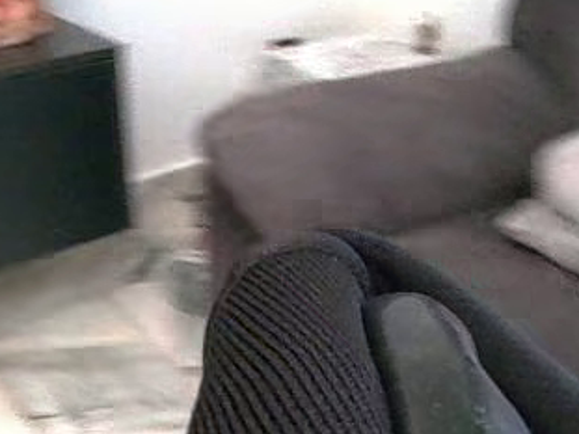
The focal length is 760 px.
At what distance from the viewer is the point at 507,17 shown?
1175mm

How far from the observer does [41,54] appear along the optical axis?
44.32 inches

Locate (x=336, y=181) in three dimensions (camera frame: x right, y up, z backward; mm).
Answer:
(52, 39, -880)

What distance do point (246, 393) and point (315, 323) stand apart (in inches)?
0.50

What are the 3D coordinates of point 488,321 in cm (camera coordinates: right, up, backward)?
(2.7, -1.4, -10.4)

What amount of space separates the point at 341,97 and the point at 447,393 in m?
0.91

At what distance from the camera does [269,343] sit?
7.2 cm

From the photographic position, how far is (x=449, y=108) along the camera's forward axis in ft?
3.23

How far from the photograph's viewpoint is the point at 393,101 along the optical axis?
97.5 cm

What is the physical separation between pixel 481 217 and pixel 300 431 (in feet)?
3.01

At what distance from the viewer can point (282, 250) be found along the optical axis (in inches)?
3.78

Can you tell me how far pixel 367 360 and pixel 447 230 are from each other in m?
0.86

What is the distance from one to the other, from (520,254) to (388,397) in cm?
84.0

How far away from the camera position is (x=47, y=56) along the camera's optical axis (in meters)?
1.12

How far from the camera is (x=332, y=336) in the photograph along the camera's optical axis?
0.244 feet

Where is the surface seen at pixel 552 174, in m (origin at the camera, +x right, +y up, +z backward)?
(0.284, 0.044, -0.844)

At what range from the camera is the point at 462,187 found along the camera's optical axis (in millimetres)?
954
